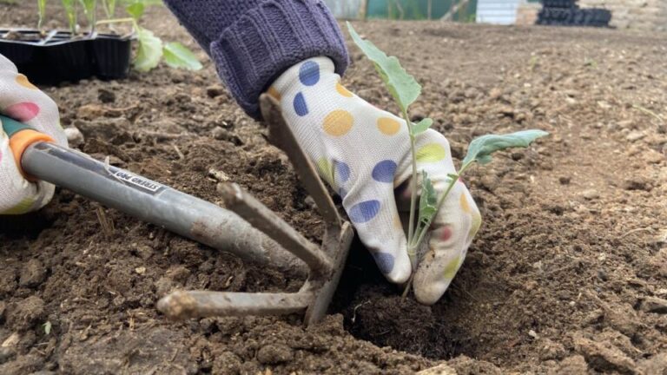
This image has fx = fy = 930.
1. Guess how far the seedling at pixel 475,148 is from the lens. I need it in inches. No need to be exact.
23 inches
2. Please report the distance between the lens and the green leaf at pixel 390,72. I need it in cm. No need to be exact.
56 centimeters
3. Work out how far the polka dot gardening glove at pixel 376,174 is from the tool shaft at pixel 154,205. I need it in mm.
142 millimeters
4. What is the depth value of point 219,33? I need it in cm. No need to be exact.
63 centimeters
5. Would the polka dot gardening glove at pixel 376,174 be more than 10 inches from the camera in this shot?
Yes
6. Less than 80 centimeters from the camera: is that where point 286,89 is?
Yes
